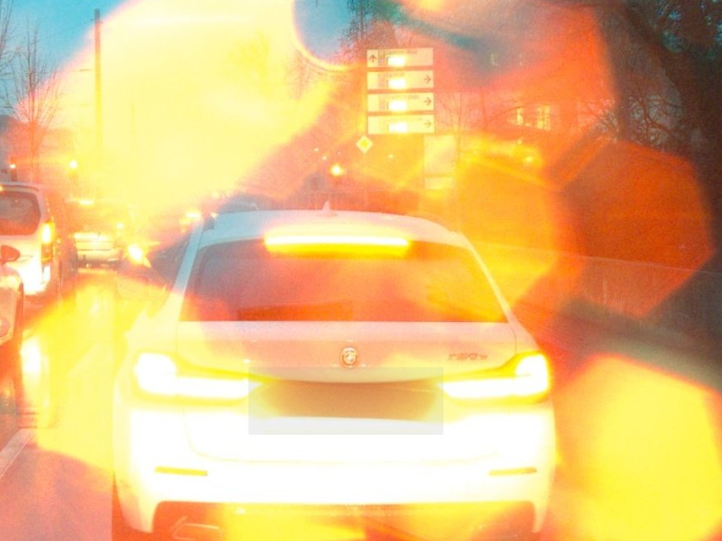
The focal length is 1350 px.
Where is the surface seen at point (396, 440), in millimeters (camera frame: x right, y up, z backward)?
(126, -591, -5004)

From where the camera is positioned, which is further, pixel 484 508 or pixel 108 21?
pixel 108 21

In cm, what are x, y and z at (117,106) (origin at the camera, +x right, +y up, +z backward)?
(-1101, 706, -6024)

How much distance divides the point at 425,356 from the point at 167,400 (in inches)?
37.8

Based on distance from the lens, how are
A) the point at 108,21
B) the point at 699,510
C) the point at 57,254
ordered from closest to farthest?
1. the point at 699,510
2. the point at 57,254
3. the point at 108,21

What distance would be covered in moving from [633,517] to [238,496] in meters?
1.43

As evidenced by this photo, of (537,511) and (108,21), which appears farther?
(108,21)

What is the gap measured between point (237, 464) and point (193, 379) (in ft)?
1.10

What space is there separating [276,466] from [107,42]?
57.0m

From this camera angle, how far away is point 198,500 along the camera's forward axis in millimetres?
4921

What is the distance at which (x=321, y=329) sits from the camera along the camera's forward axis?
16.5 ft

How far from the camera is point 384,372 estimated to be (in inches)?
198

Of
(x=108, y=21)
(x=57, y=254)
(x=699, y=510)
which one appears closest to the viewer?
(x=699, y=510)

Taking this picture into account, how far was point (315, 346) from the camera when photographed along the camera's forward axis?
4993 millimetres

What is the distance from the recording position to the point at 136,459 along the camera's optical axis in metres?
5.12

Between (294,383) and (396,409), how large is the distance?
1.26 ft

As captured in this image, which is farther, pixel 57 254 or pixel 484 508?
pixel 57 254

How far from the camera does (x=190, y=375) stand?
16.3 feet

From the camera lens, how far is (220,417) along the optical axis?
16.3 ft

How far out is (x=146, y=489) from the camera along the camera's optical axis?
4.92 m

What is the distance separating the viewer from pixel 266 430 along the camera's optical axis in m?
4.94

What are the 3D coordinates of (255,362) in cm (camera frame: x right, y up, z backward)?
(-39, -32, -496)

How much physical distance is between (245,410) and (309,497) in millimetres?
380
